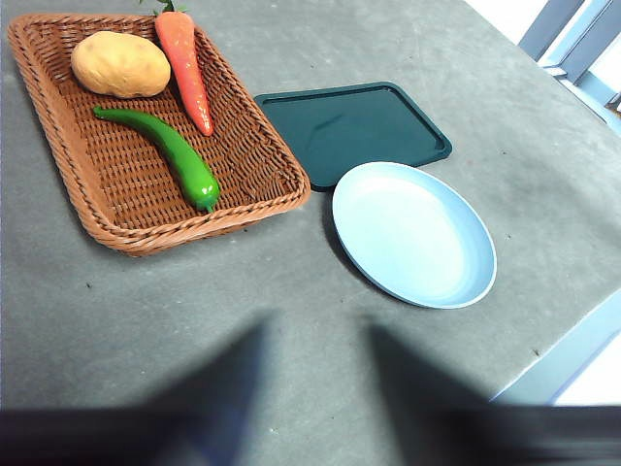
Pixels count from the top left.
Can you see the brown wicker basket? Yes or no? Yes
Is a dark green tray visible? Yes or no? Yes
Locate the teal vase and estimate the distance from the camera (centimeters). This photo doesn't show any teal vase.
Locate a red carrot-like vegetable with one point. (185,68)
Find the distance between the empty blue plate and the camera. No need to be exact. About 52 centimeters
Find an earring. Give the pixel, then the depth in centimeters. I can't spot any earring.
